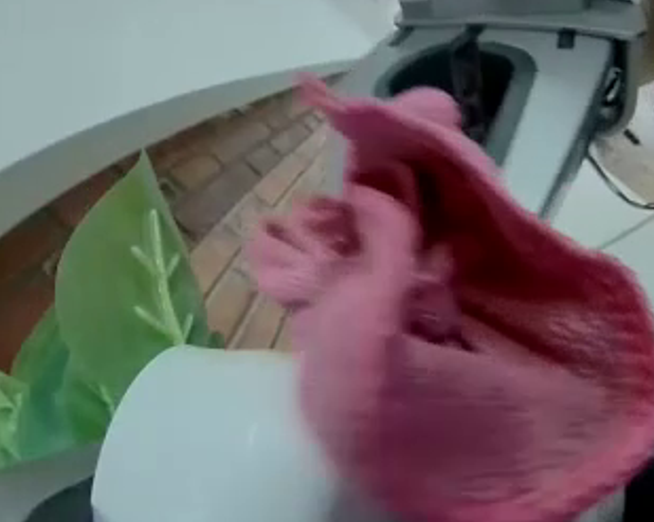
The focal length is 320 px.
In the depth comparison of the surface at (557, 123) and the surface at (189, 146), the closer one is the surface at (557, 123).
The straight-line distance between the surface at (305, 187) and the surface at (208, 220) is 31.5 cm.
The surface at (532, 47) has a depth from the camera of 9.8 cm.
In terms of distance to the camera, between the surface at (208, 235) and the surface at (320, 151) the larger belongs to the surface at (320, 151).
Looking at the surface at (305, 187) and the surface at (208, 220), the one further back is the surface at (305, 187).
The distance from the surface at (189, 146) to the surface at (532, 47) is 58.5 cm.
Between the surface at (320, 151) and the surface at (557, 123), the distance is 90.1 cm.
